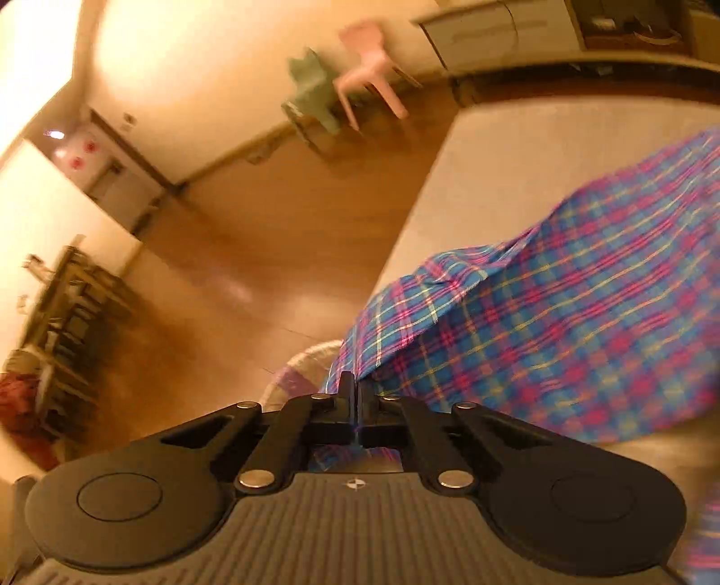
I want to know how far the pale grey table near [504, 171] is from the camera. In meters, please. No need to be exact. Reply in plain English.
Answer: In camera coordinates, the pale grey table near [504, 171] has a depth of 0.3 metres.
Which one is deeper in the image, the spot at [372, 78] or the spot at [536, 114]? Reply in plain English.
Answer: Between the spot at [536, 114] and the spot at [372, 78], the more distant from the lens is the spot at [372, 78].
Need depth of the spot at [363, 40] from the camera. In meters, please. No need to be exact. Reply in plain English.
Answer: The z-distance from the camera to the spot at [363, 40] is 1.4 metres.
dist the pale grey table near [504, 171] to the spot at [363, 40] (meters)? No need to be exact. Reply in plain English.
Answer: Going straight from the pale grey table near [504, 171] to the spot at [363, 40] covers 1.7 metres.
